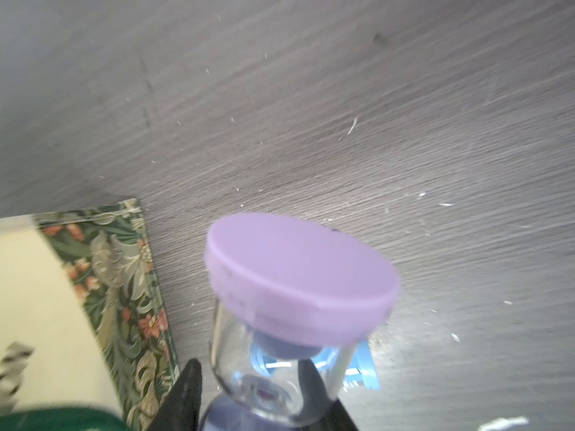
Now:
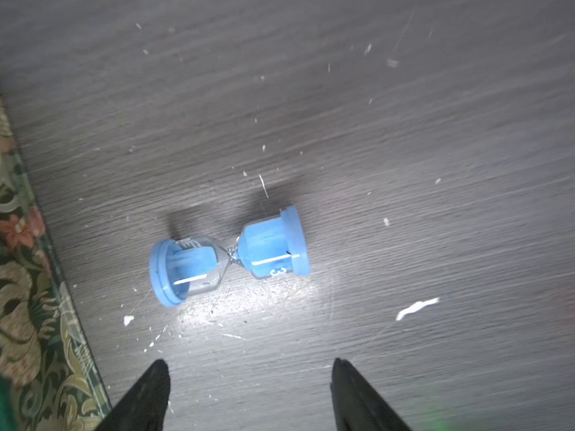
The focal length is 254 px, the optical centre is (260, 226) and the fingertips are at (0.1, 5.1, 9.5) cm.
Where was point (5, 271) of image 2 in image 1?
[144, 360]
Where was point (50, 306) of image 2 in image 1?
[167, 382]
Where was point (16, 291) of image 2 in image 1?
[148, 374]
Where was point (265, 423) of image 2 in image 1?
out of view
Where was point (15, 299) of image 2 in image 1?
[148, 380]
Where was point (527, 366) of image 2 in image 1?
out of view
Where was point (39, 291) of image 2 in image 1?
[160, 370]
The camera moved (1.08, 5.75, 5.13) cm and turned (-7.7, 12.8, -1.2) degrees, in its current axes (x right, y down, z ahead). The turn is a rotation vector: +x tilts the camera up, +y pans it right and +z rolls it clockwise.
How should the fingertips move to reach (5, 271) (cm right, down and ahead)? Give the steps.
Match in image 1: (144, 360)
Lens distortion: small
Without the rotation = (144, 360) rotated by (7.7, -12.8, 1.2) degrees = (74, 331)
Shift in x = 74 - 5 = 69 px
Pixels from centre = 74 - 260 = -186 px
Depth = (focal length * move right - pixels from centre * move ahead) / shift = (254 * 1.08 - (-186) * 5.13) / 69 = (274.32 - (-954.18)) / 69 = 1228.5 / 69 = 17.8 cm
Right of the camera ~ -17.9 cm
Down from the camera ~ 3.0 cm
Offset = (right, down, depth) - fingertips = (-17.9, 3.0, 17.8) - (0.1, 5.1, 9.5) = (-18.0, -2.1, 8.3) cm
Would closing now pinch that exact spot? no
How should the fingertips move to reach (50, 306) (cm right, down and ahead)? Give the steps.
Match in image 1: (167, 382)
Lens distortion: small
Without the rotation = (167, 382) rotated by (7.7, -12.8, 1.2) degrees = (103, 350)
Shift in x = 103 - 50 = 53 px
Pixels from centre = 103 - 260 = -157 px
Depth = (focal length * move right - pixels from centre * move ahead) / shift = (254 * 1.08 - (-157) * 5.13) / 53 = (274.32 - (-805.41)) / 53 = 1079.73 / 53 = 20.4 cm
Right of the camera ~ -16.9 cm
Down from the camera ~ 6.0 cm
Offset = (right, down, depth) - fingertips = (-16.9, 6.0, 20.4) - (0.1, 5.1, 9.5) = (-17.0, 0.9, 10.9) cm
Would closing now pinch that exact spot? no
